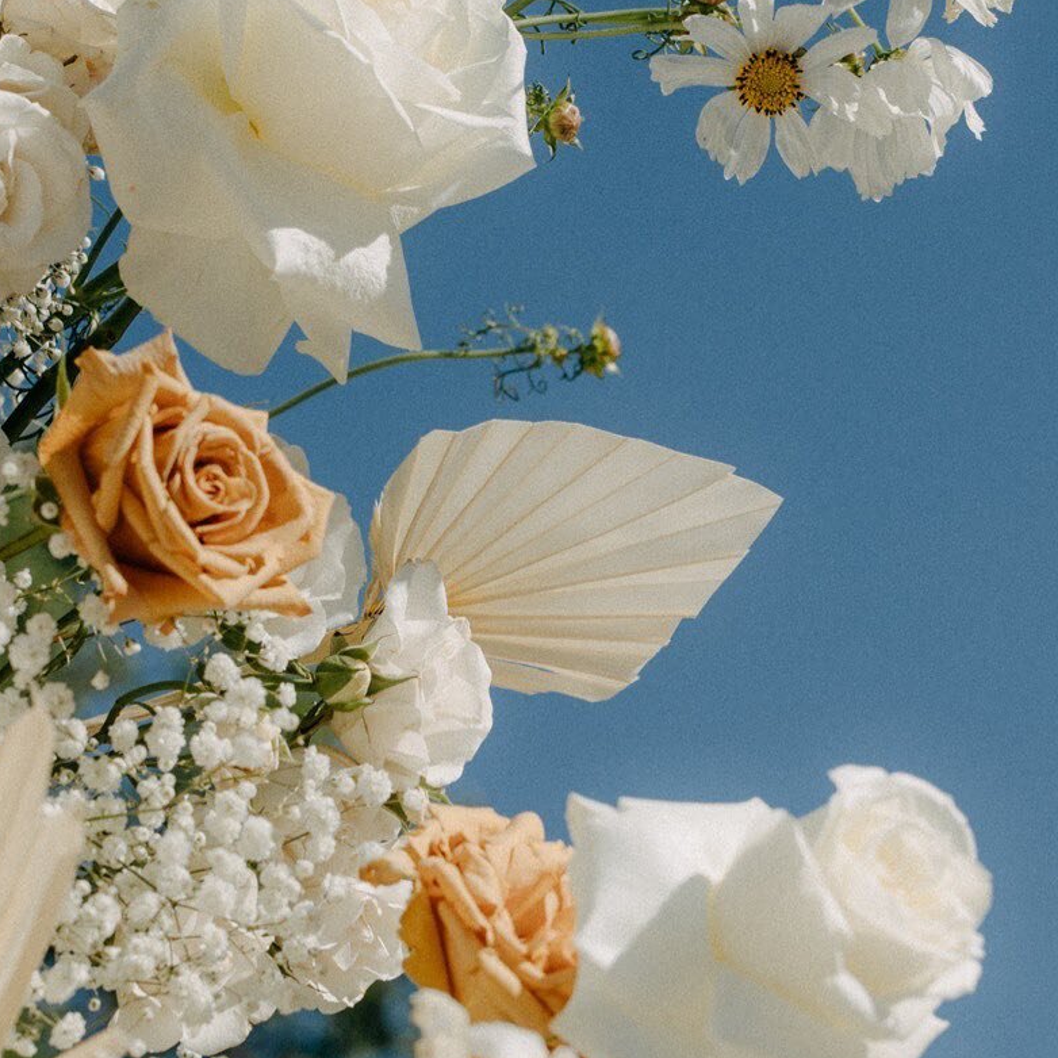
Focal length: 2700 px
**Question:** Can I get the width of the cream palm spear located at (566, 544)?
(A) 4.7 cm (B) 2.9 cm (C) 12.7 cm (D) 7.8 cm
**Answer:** D

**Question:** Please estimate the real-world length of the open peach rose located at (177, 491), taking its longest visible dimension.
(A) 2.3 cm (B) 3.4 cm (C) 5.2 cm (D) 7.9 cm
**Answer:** D

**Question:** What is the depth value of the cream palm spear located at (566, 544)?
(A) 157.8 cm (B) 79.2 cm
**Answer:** B

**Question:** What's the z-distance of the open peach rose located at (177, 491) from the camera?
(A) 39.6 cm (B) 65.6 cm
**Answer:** B

